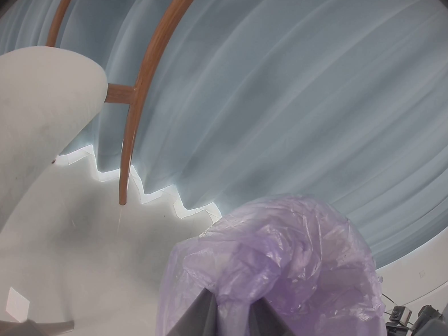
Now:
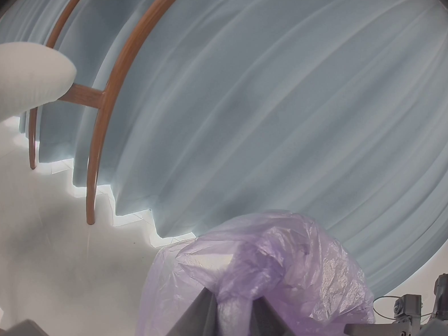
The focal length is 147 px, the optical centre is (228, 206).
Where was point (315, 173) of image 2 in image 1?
[328, 153]
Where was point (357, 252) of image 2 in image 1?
[361, 224]
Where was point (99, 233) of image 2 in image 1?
[129, 212]
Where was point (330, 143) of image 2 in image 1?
[344, 126]
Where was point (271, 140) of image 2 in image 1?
[290, 122]
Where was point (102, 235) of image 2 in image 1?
[133, 213]
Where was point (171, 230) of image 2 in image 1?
[196, 203]
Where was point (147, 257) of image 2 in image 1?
[176, 228]
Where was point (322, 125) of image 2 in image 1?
[338, 109]
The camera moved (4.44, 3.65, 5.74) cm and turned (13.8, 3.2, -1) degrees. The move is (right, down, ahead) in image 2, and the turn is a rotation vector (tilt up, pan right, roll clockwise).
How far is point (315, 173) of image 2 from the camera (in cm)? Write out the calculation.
Match in image 1: (328, 153)
Lens distortion: too large to triangulate
Depth ≈ 40.2 cm
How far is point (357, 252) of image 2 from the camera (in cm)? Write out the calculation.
Match in image 1: (361, 224)
Lens distortion: too large to triangulate
Depth ≈ 56.0 cm
